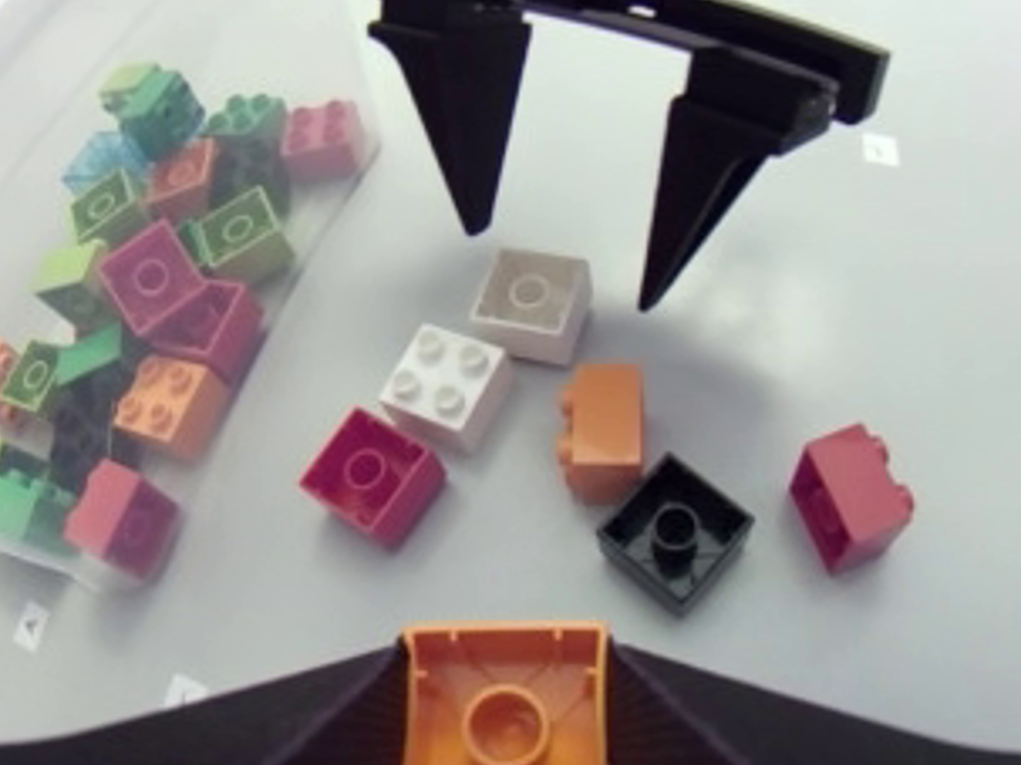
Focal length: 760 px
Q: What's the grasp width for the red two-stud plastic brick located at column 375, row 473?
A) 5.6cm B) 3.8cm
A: B)
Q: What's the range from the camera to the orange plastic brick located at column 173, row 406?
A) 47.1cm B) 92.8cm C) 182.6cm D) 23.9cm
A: D)
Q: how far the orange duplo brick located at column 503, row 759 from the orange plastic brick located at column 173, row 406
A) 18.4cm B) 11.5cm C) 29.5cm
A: A)
